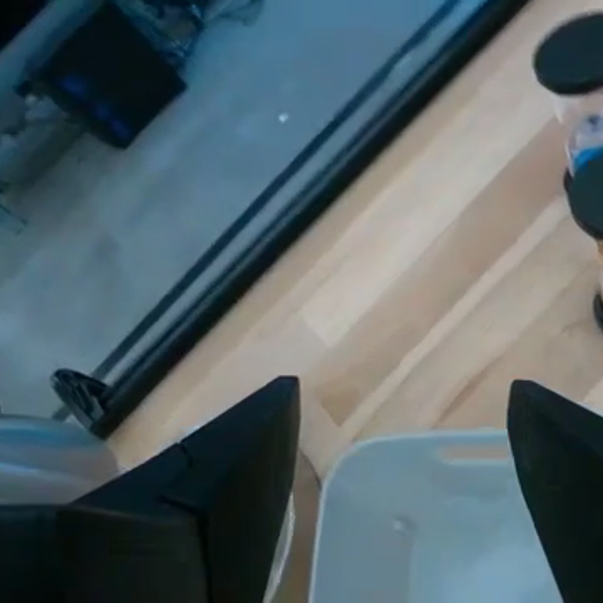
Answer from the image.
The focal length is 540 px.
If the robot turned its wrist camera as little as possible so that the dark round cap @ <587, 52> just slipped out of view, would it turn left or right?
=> Left.
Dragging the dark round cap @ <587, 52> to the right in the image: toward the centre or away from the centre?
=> Away from the centre.
